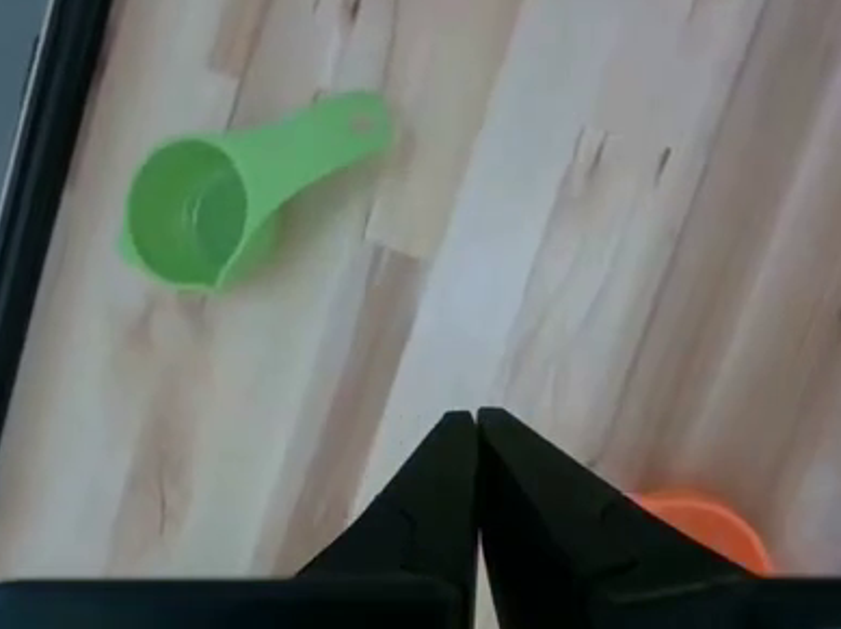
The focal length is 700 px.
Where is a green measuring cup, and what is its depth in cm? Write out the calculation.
Pixel: (215, 182)
Edges: (142, 266), (327, 97)
Size in the image = √((327 − 142)² + (266 − 97)²) = 251 px
Physical size ≈ 11.8 cm
Depth = focal length × physical size / size in the image = 700 × 11.8 / 251 = 32.9 cm
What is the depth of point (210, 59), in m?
0.365
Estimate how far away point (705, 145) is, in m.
0.285
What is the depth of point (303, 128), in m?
0.307
